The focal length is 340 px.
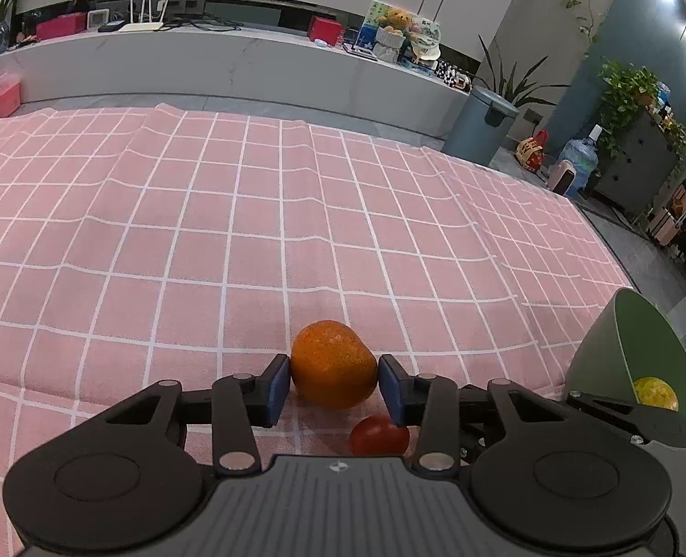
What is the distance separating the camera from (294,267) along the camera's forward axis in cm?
22.8

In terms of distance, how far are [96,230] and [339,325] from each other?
0.611 ft

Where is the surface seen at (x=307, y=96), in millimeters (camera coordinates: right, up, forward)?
(-157, 830, 1386)

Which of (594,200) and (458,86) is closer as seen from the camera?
(458,86)

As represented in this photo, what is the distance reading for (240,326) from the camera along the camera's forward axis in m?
0.19

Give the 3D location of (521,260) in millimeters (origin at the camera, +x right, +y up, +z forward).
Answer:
(195, 19, 333)

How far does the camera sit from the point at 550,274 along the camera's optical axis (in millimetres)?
338

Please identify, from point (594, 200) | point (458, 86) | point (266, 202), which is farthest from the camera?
point (594, 200)

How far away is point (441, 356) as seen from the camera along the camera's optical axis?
21.5 cm

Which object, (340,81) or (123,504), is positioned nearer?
(123,504)

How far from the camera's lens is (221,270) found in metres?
0.21

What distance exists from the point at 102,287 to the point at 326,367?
0.15 meters

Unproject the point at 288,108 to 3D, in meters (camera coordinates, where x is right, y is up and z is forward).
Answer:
(-0.241, 0.767, 1.380)

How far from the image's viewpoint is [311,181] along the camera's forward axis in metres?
0.30

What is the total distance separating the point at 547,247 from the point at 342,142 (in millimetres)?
289

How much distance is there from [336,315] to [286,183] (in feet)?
0.46

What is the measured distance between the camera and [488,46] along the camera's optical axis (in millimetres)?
1453

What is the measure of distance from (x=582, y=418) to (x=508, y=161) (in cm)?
219.0

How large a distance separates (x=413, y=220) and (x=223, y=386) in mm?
254

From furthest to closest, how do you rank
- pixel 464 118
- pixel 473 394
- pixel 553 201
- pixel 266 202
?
1. pixel 464 118
2. pixel 553 201
3. pixel 266 202
4. pixel 473 394

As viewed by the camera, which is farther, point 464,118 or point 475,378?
point 464,118

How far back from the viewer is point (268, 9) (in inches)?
48.78

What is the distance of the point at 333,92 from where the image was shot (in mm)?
1388
